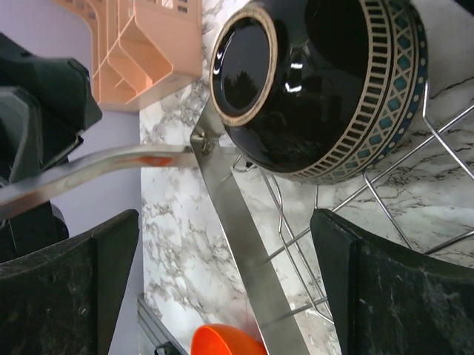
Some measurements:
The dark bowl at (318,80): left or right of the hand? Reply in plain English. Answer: The lateral correction needed for the dark bowl at (318,80) is to the right.
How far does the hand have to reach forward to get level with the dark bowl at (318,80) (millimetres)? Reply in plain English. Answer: To be level with the dark bowl at (318,80), the gripper must still advance 20 millimetres.
